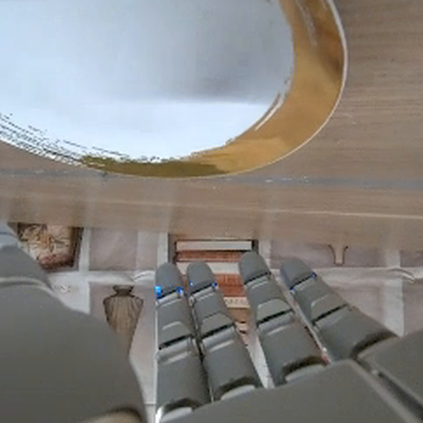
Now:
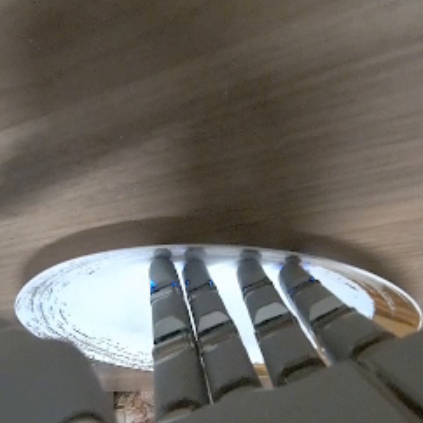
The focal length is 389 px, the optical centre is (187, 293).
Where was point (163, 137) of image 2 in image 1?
out of view
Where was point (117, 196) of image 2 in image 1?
out of view
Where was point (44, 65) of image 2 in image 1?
out of view
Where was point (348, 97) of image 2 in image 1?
out of view
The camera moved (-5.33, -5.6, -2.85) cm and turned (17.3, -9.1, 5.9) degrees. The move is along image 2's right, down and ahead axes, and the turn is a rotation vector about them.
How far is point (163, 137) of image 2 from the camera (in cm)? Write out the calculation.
In image 1: out of view, so can't triangulate
Depth ≈ 9.6 cm
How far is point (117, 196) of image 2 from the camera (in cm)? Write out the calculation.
In image 1: out of view, so can't triangulate
Depth ≈ 11.9 cm
